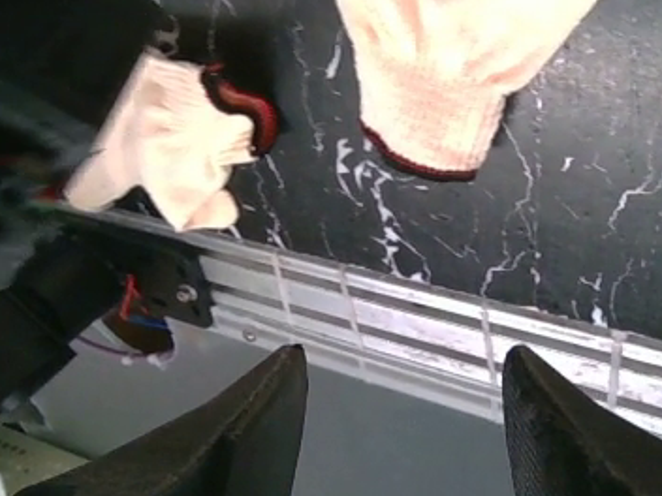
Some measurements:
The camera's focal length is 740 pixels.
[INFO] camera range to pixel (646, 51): 26.5 centimeters
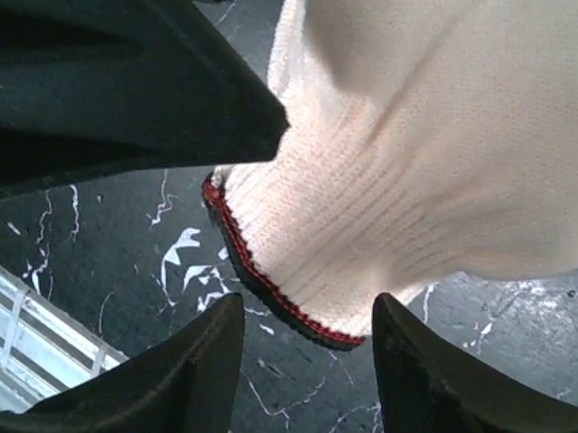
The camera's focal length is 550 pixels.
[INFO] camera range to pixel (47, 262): 24.7 centimeters
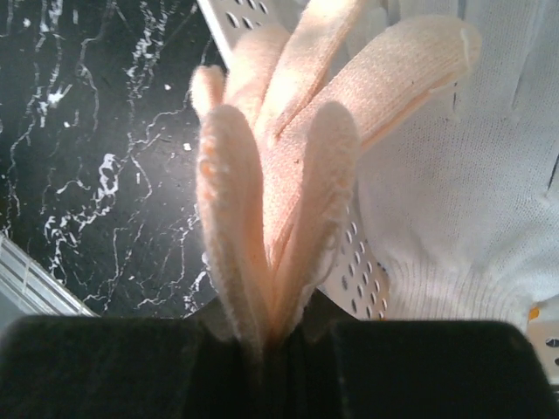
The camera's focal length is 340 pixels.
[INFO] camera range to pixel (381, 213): 20.6 centimeters
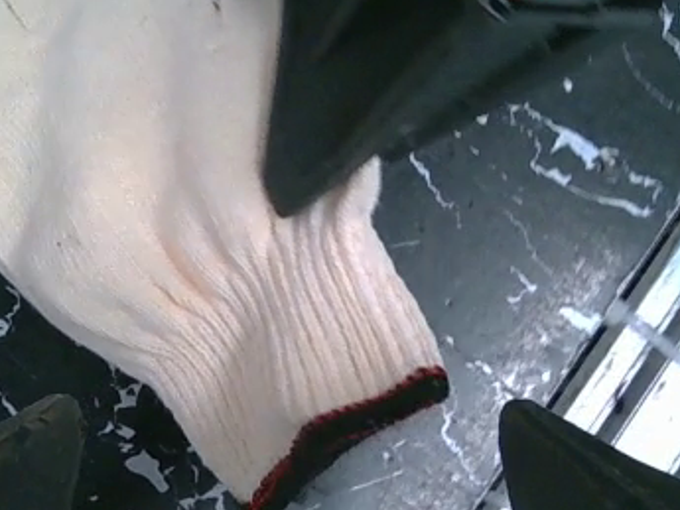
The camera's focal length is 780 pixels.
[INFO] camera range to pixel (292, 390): 18.1 centimeters
